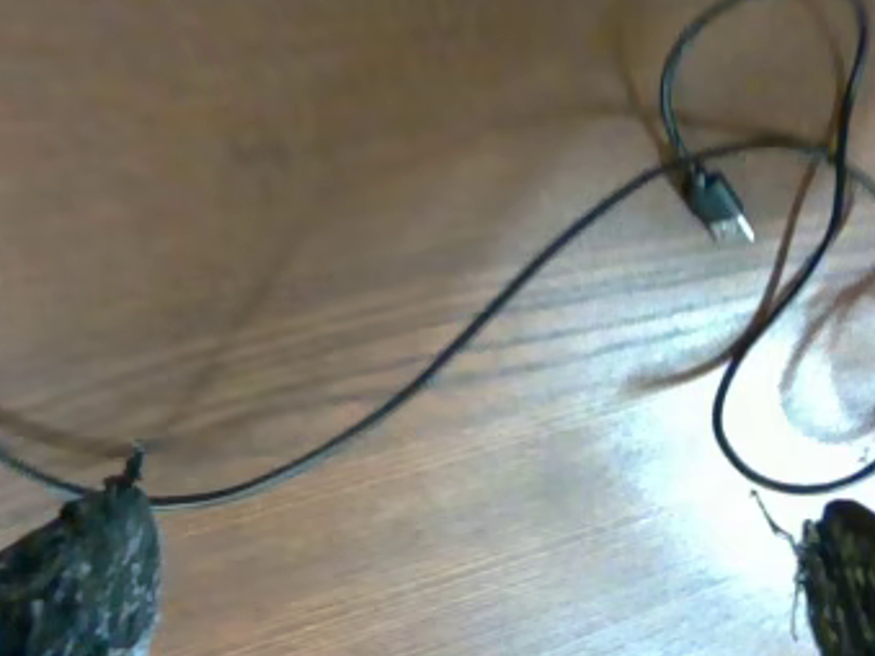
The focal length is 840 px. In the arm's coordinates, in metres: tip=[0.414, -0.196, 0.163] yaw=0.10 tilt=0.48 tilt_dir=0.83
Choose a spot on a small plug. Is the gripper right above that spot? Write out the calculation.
Small plug: at (713, 200)
Going straight down, the gripper lands at: (295, 276)
Error right in the image ≈ 0.143 m
Error up in the image ≈ 0.020 m
Image right, in the arm's axes = (cos(yaw), sin(yaw)) = (cos(0.10), sin(0.10)) = (0.995, 0.100)
Image up, in the arm's axes = (-sin(yaw), cos(yaw)) = (-0.100, 0.995)
Move = error right * image right + error up * image up = 0.143 * (0.995, 0.100) + 0.020 * (-0.100, 0.995) = (0.140, 0.034) m
New position = tip + move = (0.414, -0.196) + (0.140, 0.034) = (0.554, -0.162) m
Distance to move = sqrt(0.140^2 + 0.034^2) = 0.144 m
Lined up (within 0.02 m)? 0.144 >= 0.02, so no
